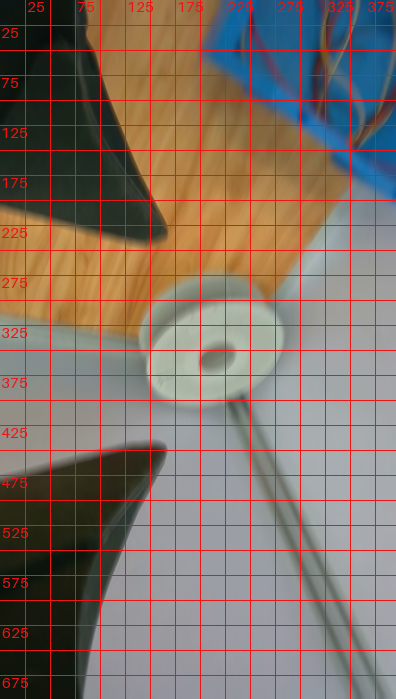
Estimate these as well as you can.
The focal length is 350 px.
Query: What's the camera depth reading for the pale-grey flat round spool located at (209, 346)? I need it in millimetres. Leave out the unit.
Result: 481
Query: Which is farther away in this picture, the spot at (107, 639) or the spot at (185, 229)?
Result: spot at (185, 229)
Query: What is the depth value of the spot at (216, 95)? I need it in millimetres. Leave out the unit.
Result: 337
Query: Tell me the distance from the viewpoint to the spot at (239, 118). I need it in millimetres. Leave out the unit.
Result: 358
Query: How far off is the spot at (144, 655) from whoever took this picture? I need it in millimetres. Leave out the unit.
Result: 306
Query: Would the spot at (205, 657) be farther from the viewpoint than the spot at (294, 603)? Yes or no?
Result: No
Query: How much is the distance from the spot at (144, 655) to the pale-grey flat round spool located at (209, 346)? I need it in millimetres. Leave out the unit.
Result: 327
